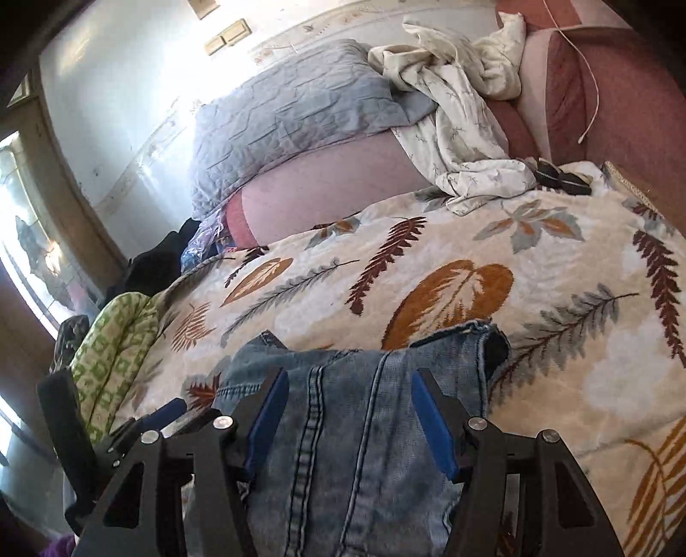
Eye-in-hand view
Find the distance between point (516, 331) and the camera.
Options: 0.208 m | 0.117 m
0.208 m
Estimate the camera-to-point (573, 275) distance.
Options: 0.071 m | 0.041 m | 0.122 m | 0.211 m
0.211 m
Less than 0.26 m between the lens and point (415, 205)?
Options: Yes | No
No
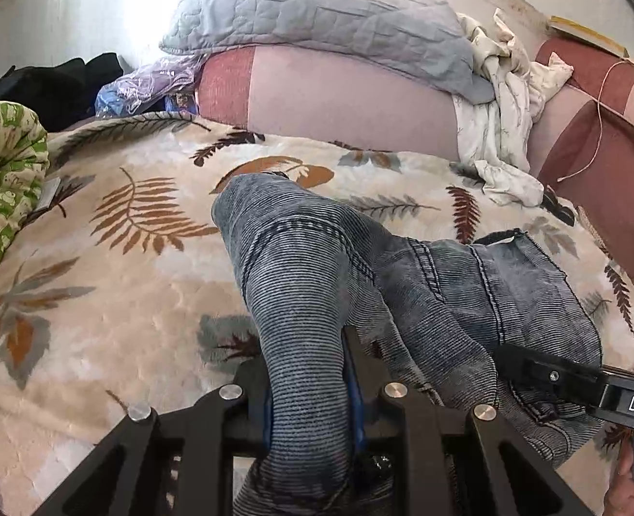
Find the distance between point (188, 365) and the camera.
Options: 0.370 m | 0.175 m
0.175 m
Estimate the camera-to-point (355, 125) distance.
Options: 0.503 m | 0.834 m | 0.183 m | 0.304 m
0.503 m
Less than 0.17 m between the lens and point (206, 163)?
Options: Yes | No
No
